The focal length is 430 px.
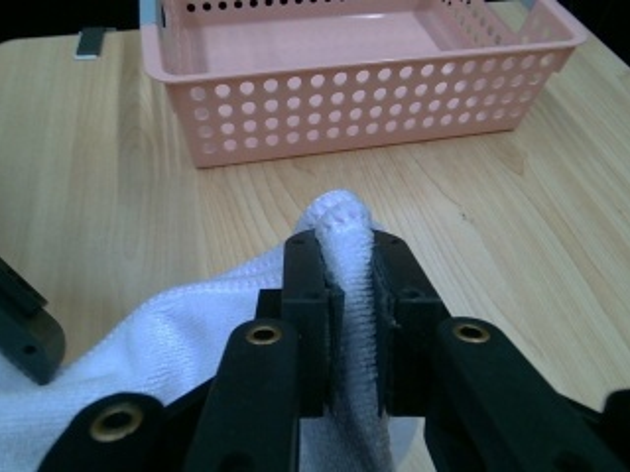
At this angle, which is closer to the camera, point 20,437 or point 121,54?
point 20,437

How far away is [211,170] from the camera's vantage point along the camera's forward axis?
0.32 metres

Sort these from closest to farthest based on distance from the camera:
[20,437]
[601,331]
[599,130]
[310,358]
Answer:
[310,358] → [20,437] → [601,331] → [599,130]

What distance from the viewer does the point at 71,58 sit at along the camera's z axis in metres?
0.38

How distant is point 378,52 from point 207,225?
25.3 centimetres

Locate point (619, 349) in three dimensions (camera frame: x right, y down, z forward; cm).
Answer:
(18.0, 6.7, 25.5)

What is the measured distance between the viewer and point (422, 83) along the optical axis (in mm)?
292

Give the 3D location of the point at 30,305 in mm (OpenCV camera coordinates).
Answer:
(-89, 22, 131)

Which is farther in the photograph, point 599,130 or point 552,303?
point 599,130

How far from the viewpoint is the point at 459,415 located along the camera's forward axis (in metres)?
0.07

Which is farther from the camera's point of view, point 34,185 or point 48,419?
point 34,185

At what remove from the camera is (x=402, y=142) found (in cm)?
34.1

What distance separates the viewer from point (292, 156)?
0.33 metres

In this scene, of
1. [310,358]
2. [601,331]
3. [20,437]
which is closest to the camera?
[310,358]

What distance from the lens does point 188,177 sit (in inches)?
12.24

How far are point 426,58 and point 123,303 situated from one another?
0.24 metres

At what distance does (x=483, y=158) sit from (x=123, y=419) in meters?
0.34

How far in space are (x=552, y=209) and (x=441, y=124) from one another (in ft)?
0.33

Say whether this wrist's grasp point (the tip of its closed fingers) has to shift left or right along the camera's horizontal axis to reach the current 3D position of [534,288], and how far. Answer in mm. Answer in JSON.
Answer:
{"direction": "right", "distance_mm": 134}

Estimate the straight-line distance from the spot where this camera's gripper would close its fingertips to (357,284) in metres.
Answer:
0.02

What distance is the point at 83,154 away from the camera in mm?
318

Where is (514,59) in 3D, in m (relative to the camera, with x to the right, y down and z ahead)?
(0.135, -0.120, 0.291)

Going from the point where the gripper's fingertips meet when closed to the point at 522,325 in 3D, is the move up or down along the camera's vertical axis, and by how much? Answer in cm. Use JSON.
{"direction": "down", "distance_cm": 4.8}

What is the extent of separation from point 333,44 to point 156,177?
8.87 inches

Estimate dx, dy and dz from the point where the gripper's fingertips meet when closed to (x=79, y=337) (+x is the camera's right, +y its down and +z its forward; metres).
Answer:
(-0.140, 0.051, 0.127)

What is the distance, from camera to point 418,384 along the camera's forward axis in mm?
75

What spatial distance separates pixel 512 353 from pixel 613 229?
0.31 meters
